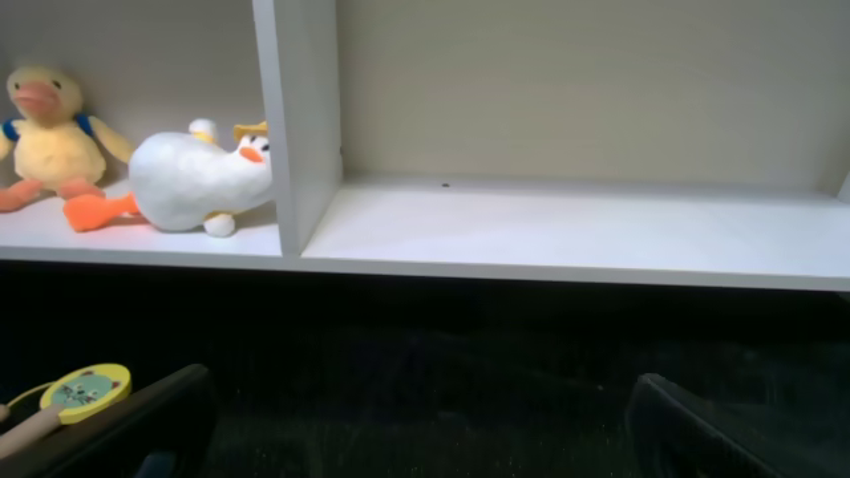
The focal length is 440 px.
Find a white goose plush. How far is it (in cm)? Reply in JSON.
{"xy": [199, 183], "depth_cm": 32.2}
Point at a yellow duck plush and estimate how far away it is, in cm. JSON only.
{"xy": [60, 163], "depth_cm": 38.0}
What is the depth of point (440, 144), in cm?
47.2
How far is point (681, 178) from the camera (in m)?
0.481
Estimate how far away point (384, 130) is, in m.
0.467
